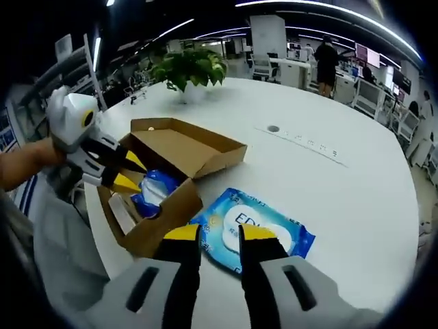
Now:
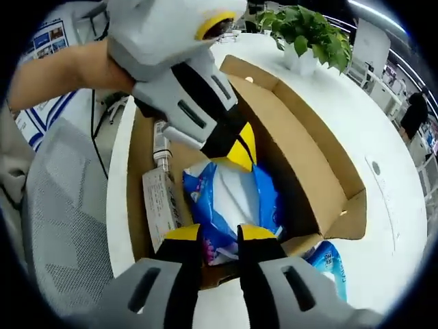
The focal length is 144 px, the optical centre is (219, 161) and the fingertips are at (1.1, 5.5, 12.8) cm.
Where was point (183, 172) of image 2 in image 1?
[130, 197]
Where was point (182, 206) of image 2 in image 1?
[136, 214]
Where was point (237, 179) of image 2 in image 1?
[153, 182]
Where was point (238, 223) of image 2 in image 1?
[159, 202]
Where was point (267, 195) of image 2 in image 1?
[168, 182]
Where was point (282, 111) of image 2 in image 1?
[179, 137]
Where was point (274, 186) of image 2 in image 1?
[169, 176]
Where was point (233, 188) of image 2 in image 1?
[153, 189]
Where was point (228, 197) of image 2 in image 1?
[152, 193]
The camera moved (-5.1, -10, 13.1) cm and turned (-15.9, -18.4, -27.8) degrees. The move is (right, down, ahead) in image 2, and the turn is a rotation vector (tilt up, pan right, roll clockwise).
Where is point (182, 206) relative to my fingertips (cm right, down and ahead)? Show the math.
Match in image 1: (136, 214)
Lens distortion: significant, but it mostly cancels in the depth
Without the rotation = (136, 214) rotated by (15.9, 18.4, 27.8) degrees = (186, 142)
Parallax in y = 142 - 206 = -64 px
Pixels from centre = 142 - 161 = -19 px
Depth = (focal length * move down - pixels from centre * move ahead) / parallax = (144 * (-10) - (-19) * 13.1) / (-64) = (-1440 - (-248.9)) / (-64) = -1191.1 / (-64) = 18.6 cm
Right of the camera ~ -5.1 cm
Down from the camera ~ 6.1 cm
Offset = (right, down, depth) - fingertips = (-5.1, 6.1, 18.6) - (1.1, 5.5, 12.8) = (-6.2, 0.6, 5.8) cm
Is that point where the fingertips would close? no
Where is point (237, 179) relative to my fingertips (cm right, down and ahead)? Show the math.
Match in image 1: (153, 182)
Lens distortion: small
Without the rotation = (153, 182) rotated by (15.9, 18.4, 27.8) degrees = (208, 122)
Parallax in y = 122 - 179 = -57 px
Pixels from centre = 122 - 161 = -39 px
Depth = (focal length * move down - pixels from centre * move ahead) / parallax = (144 * (-10) - (-39) * 13.1) / (-57) = (-1440 - (-510.9)) / (-57) = -929.1 / (-57) = 16.3 cm
Right of the camera = (x - centre x) * depth / focal length = (237 - 219) * 16.3 / 144 = 2.0 cm
Down from the camera = (y - centre y) * depth / focal length = (179 - 161) * 16.3 / 144 = 2.0 cm
Offset = (right, down, depth) - fingertips = (2.0, 2.0, 16.3) - (1.1, 5.5, 12.8) = (0.9, -3.5, 3.5) cm
Is that point where the fingertips would close? no
